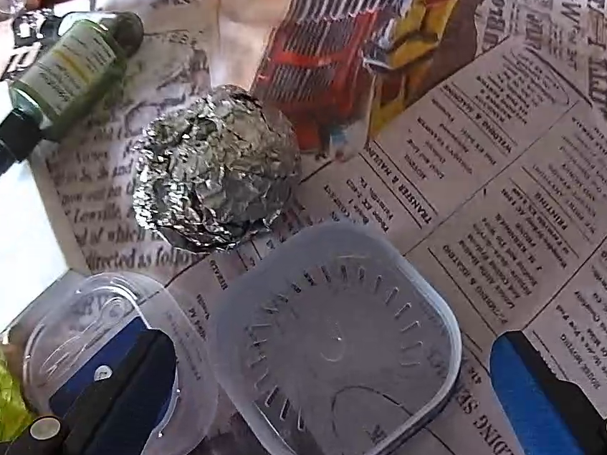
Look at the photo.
How about the plastic tub, does it exceed 0.2 m across? True or false? False
How far off is the tabletop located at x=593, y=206 from whoever took this picture in m? Leave out the unit. 0.146
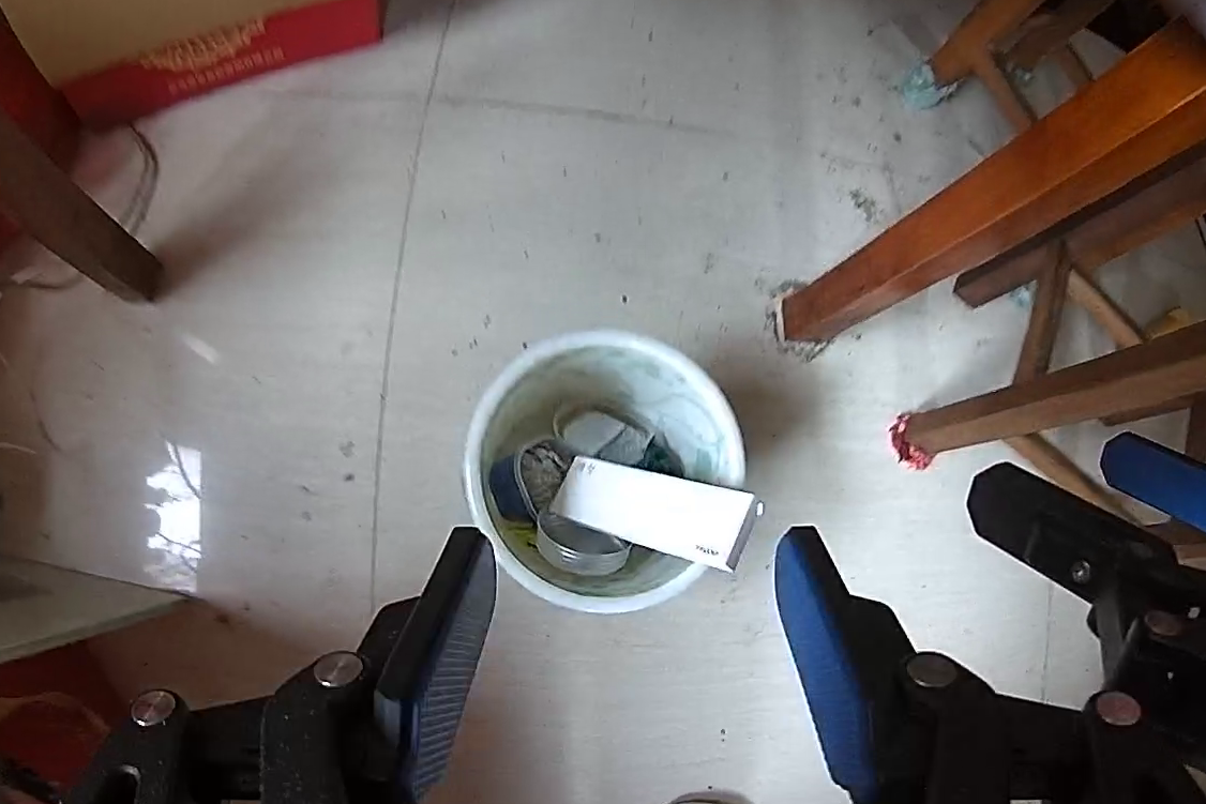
How about the white carton, does it exceed 0.08 m across? True or false? False
How far off is the metal can from whoever took this picture in m? Leave out the unit. 0.443
